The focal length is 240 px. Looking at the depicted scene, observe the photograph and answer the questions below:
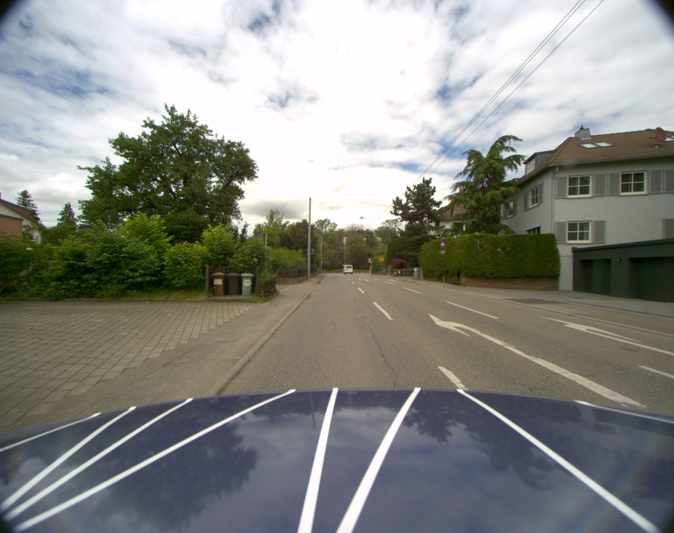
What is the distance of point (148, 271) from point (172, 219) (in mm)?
6477

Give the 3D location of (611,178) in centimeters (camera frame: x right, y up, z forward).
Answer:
(1705, 545, 1516)

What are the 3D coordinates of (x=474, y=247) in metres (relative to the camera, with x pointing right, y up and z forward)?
(9.35, 1.32, 16.60)

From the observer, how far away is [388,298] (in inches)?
435

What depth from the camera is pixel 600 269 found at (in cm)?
1406

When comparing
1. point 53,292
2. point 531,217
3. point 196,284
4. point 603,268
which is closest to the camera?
point 53,292

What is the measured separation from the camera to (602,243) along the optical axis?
15301 mm

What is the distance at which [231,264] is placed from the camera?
10038 mm

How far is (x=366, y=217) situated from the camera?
27633 millimetres

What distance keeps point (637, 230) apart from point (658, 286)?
658 centimetres

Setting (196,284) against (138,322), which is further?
(196,284)

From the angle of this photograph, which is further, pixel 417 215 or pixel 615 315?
pixel 417 215

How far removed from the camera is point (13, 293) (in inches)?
297

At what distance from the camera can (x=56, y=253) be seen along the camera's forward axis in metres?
7.25

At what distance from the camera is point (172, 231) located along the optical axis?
13.2 m

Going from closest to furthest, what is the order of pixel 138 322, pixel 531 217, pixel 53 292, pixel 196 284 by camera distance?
pixel 138 322 < pixel 53 292 < pixel 196 284 < pixel 531 217

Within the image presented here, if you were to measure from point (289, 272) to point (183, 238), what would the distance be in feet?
23.3

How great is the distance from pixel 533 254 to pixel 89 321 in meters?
21.2

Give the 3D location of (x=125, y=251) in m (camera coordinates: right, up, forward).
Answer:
(-6.79, 0.49, 7.76)

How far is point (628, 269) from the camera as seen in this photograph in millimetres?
11933

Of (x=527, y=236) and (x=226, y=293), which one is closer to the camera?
(x=226, y=293)

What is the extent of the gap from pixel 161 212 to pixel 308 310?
550 inches

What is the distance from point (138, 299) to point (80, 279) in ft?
5.64
